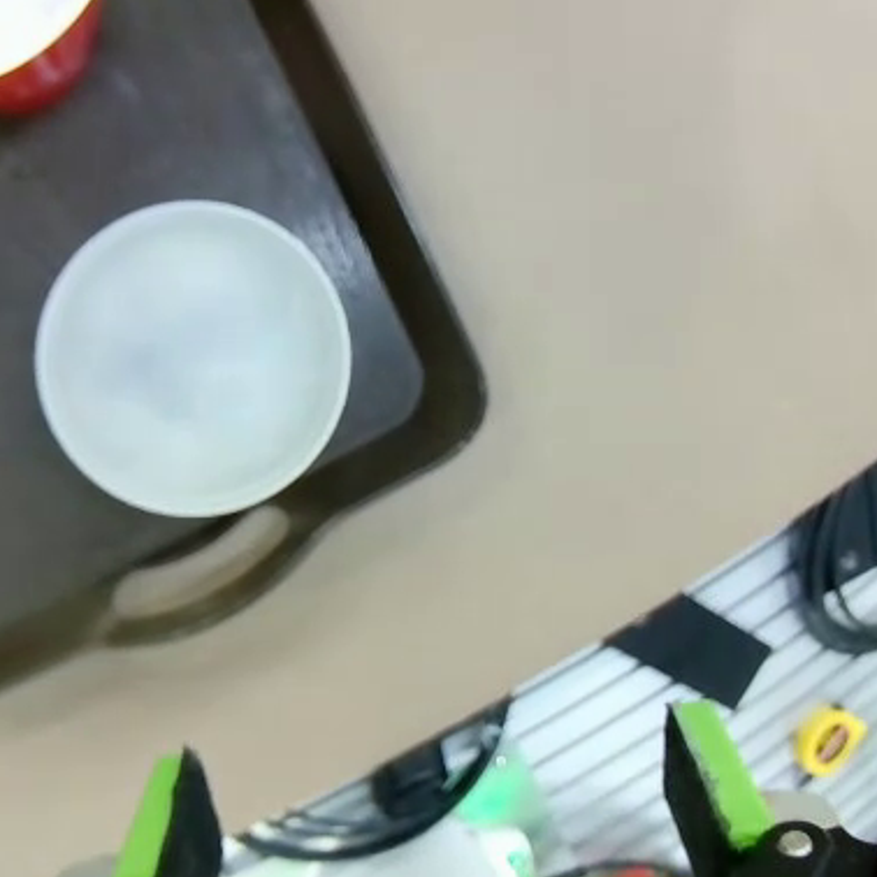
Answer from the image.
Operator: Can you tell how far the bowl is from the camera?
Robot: Measured from the camera, the bowl is 31.8 centimetres away.
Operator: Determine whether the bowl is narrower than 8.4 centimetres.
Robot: no
